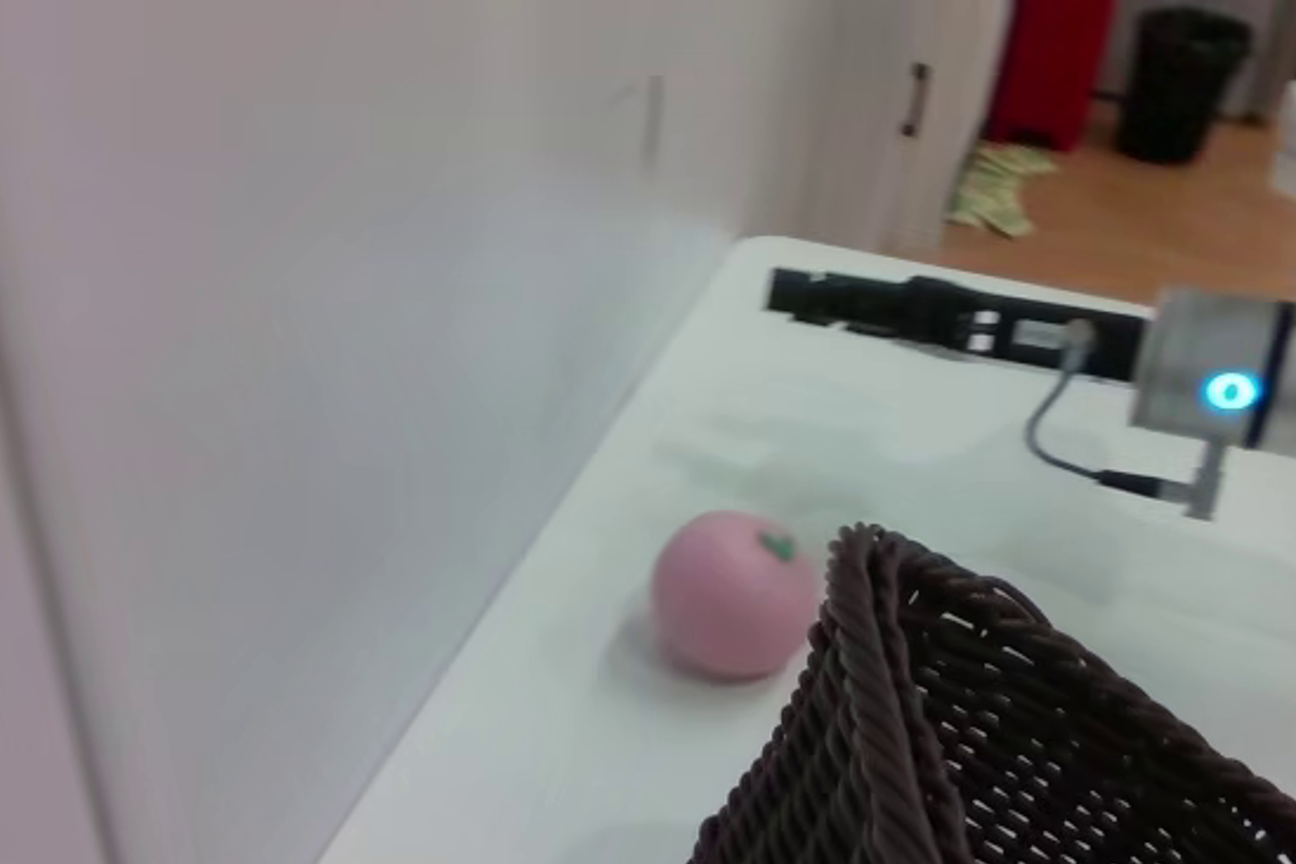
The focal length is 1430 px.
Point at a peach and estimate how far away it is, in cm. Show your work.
Pixel: (737, 598)
Opposite edges: (710, 678), (757, 514)
Apparent size = sqrt((757 - 710)**2 + (678 - 514)**2) = 171 px
Physical size ~ 6.4 cm
Distance from the camera = focal length * physical size / apparent size = 1430 * 6.4 / 171 = 53.5 cm
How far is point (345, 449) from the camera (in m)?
0.404
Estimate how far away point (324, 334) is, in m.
0.375
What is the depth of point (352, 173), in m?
0.367
